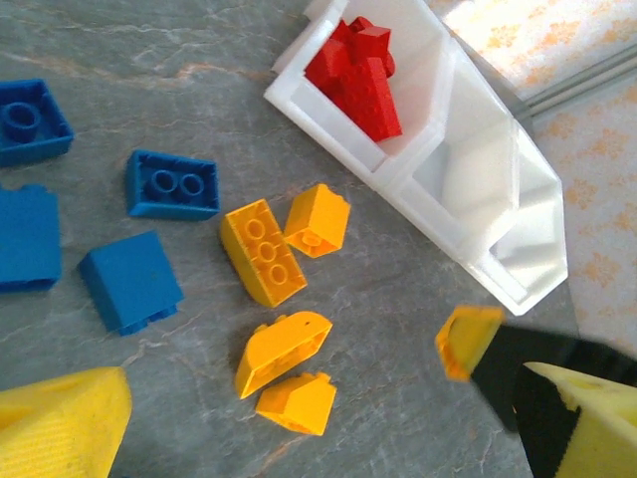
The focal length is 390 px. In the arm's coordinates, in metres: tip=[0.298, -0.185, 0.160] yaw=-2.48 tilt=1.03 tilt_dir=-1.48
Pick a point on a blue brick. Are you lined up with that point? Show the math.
Blue brick: pixel (36, 133)
Where the gripper would land if lowered vertically: (129, 385)
Error right in the image ≈ -0.065 m
Error up in the image ≈ 0.115 m
Image right, in the arm's axes = (cos(yaw), sin(yaw)) = (cos(-2.48), sin(-2.48)) = (-0.789, -0.614)
Image up, in the arm's axes = (-sin(yaw), cos(yaw)) = (0.614, -0.789)
Move = error right × image right + error up × image up = -0.065 × (-0.789, -0.614) + 0.115 × (0.614, -0.789) = (0.122, -0.051) m
Target = tip + move = (0.298, -0.185) + (0.122, -0.051) = (0.420, -0.236) m
Distance to move = √(0.122² + (-0.051)²) = 0.132 m
Lined up (within 0.02 m)? 0.132 ≥ 0.02, so no
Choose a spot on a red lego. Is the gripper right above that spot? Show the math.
Red lego: pixel (370, 109)
Where the gripper would land if lowered vertically: (129, 385)
Error right in the image ≈ 0.135 m
Error up in the image ≈ 0.204 m
Image right, in the arm's axes = (cos(yaw), sin(yaw)) = (cos(-2.48), sin(-2.48)) = (-0.789, -0.614)
Image up, in the arm's axes = (-sin(yaw), cos(yaw)) = (0.614, -0.789)
Move = error right × image right + error up × image up = 0.135 × (-0.789, -0.614) + 0.204 × (0.614, -0.789) = (0.019, -0.244) m
Target = tip + move = (0.298, -0.185) + (0.019, -0.244) = (0.317, -0.429) m
Distance to move = √(0.019² + (-0.244)²) = 0.245 m
Lined up (within 0.02 m)? 0.245 ≥ 0.02, so no
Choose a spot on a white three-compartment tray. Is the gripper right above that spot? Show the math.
White three-compartment tray: pixel (465, 173)
Where the gripper would land if lowered vertically: (129, 385)
Error right in the image ≈ 0.311 m
Error up in the image ≈ 0.218 m
Image right, in the arm's axes = (cos(yaw), sin(yaw)) = (cos(-2.48), sin(-2.48)) = (-0.789, -0.614)
Image up, in the arm's axes = (-sin(yaw), cos(yaw)) = (0.614, -0.789)
Move = error right × image right + error up × image up = 0.311 × (-0.789, -0.614) + 0.218 × (0.614, -0.789) = (-0.112, -0.363) m
Target = tip + move = (0.298, -0.185) + (-0.112, -0.363) = (0.186, -0.548) m
Distance to move = √((-0.112)² + (-0.363)²) = 0.380 m
Lined up (within 0.02 m)? 0.380 ≥ 0.02, so no
